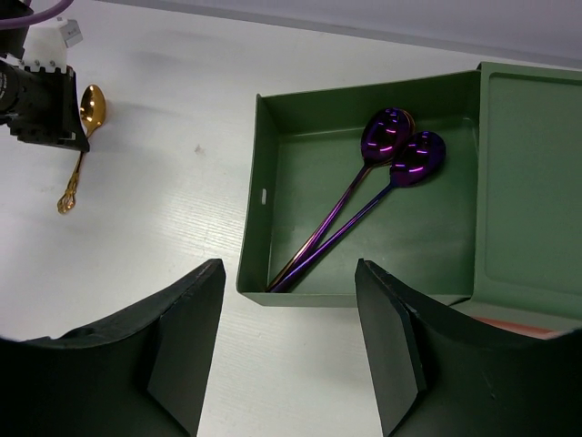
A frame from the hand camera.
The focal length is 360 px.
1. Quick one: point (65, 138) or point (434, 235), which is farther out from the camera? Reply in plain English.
Point (65, 138) is the more distant one.
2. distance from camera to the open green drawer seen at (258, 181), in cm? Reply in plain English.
It's roughly 31.0 centimetres from the lens.
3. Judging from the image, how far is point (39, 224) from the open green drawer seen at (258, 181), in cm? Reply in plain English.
It's about 37.9 centimetres.
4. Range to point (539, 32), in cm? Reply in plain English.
About 52.5 centimetres from the camera.
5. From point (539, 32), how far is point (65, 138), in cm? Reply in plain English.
About 68.8 centimetres apart.
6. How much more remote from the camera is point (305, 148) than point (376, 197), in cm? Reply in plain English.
Around 4.9 centimetres deeper.
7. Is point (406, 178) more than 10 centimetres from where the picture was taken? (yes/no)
yes
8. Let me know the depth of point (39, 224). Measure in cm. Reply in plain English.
I'd say 50.0 centimetres.
